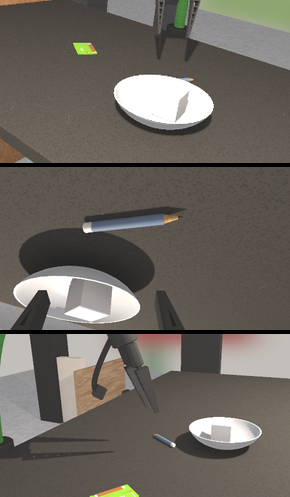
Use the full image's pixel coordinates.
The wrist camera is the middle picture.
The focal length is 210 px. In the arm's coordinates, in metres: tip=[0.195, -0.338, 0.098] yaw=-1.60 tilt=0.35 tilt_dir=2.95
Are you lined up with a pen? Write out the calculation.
Pen: at (129, 222)
Where the gripper would land: (113, 186)
Gap right in the picture ≈ 0.016 m
Gap up in the picture ≈ -0.035 m
Picture right, in the arm's axes = (cos(yaw), sin(yaw)) = (cos(-1.60), sin(-1.60)) = (-0.029, -1.000)
Picture up, in the arm's axes = (-sin(yaw), cos(yaw)) = (1.000, -0.029)
Move = gap right × picture right + gap up × picture up = 0.016 × (-0.029, -1.000) + (-0.035) × (1.000, -0.029) = (-0.035, -0.015) m
Target = tip + move = (0.195, -0.338) + (-0.035, -0.015) = (0.160, -0.353) m
Distance to move = √((-0.035)² + (-0.015)²) = 0.038 m
Lined up (within 0.02 m)? 0.038 ≥ 0.02, so no
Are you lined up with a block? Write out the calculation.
Block: at (89, 300)
Where the gripper would land: (113, 186)
Gap right in the picture ≈ -0.034 m
Gap up in the picture ≈ -0.161 m
Picture right, in the arm's axes = (cos(yaw), sin(yaw)) = (cos(-1.60), sin(-1.60)) = (-0.029, -1.000)
Picture up, in the arm's axes = (-sin(yaw), cos(yaw)) = (1.000, -0.029)
Move = gap right × picture right + gap up × picture up = -0.034 × (-0.029, -1.000) + (-0.161) × (1.000, -0.029) = (-0.160, 0.039) m
Target = tip + move = (0.195, -0.338) + (-0.160, 0.039) = (0.035, -0.299) m
Distance to move = √((-0.160)² + 0.039²) = 0.165 m
Lined up (within 0.02 m)? 0.165 ≥ 0.02, so no
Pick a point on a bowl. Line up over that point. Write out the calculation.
Bowl: at (61, 285)
Where the gripper would land: (113, 186)
Gap right in the picture ≈ -0.090 m
Gap up in the picture ≈ -0.200 m
Picture right, in the arm's axes = (cos(yaw), sin(yaw)) = (cos(-1.60), sin(-1.60)) = (-0.029, -1.000)
Picture up, in the arm's axes = (-sin(yaw), cos(yaw)) = (1.000, -0.029)
Move = gap right × picture right + gap up × picture up = -0.090 × (-0.029, -1.000) + (-0.200) × (1.000, -0.029) = (-0.197, 0.096) m
Target = tip + move = (0.195, -0.338) + (-0.197, 0.096) = (-0.002, -0.242) m
Distance to move = √((-0.197)² + 0.096²) = 0.219 m
Lined up before moving (within 0.02 m)? 0.219 ≥ 0.02, so no
